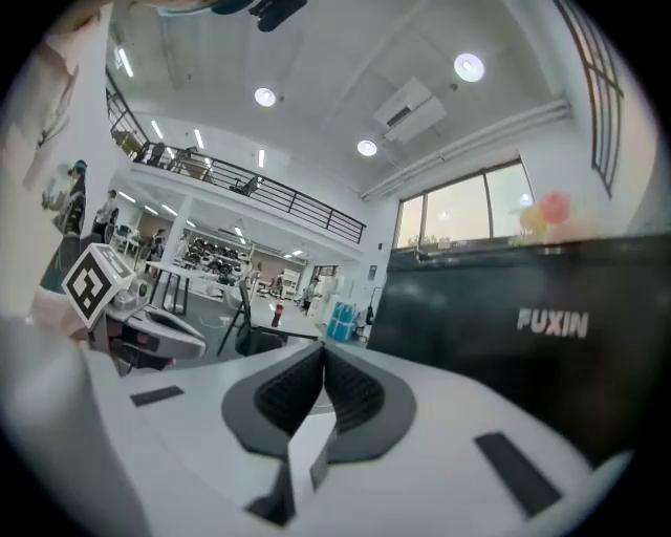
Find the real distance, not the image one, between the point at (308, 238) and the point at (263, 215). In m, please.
1.4
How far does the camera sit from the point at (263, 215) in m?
3.9
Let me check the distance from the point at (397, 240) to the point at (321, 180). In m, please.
3.3
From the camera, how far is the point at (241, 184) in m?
4.2
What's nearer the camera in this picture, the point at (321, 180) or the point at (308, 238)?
point at (308, 238)
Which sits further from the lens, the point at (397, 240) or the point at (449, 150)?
point at (397, 240)
